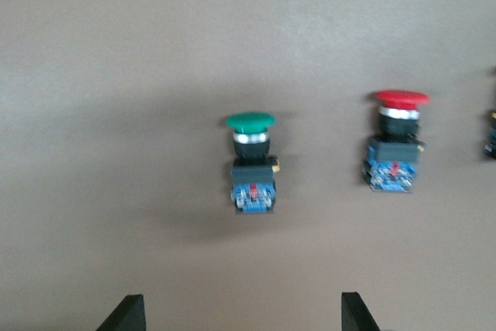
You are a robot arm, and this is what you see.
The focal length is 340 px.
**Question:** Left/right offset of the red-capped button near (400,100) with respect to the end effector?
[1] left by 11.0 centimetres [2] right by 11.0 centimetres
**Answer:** [2] right by 11.0 centimetres

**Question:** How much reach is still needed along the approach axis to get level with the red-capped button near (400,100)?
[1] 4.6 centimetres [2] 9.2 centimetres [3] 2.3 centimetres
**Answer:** [2] 9.2 centimetres

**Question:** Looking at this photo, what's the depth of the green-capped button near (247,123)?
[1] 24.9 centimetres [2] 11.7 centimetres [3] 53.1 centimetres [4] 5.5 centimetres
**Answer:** [1] 24.9 centimetres

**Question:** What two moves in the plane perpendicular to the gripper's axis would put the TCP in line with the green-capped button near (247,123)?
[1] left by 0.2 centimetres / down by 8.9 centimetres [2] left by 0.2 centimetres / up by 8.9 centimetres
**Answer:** [2] left by 0.2 centimetres / up by 8.9 centimetres

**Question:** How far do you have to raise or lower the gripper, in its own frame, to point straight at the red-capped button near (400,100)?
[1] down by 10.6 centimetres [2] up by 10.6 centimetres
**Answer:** [2] up by 10.6 centimetres

